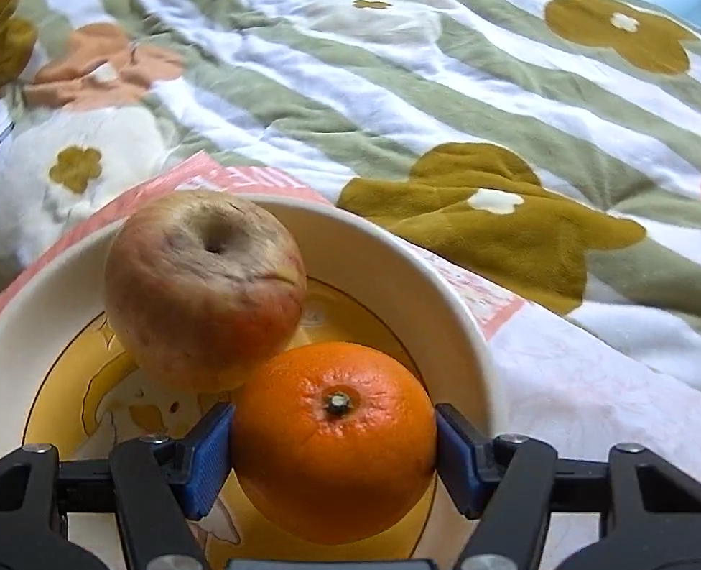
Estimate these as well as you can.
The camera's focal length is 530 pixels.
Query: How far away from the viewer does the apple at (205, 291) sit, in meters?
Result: 0.157 meters
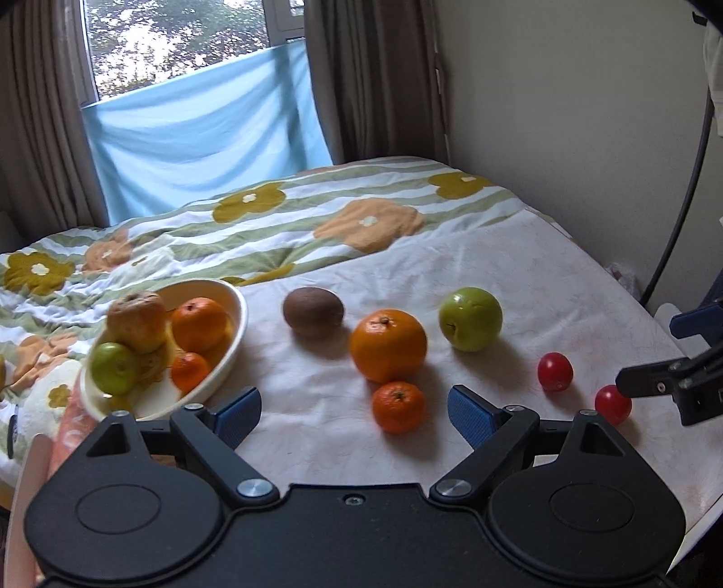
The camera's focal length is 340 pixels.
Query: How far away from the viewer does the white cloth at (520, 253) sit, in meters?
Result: 0.377 meters
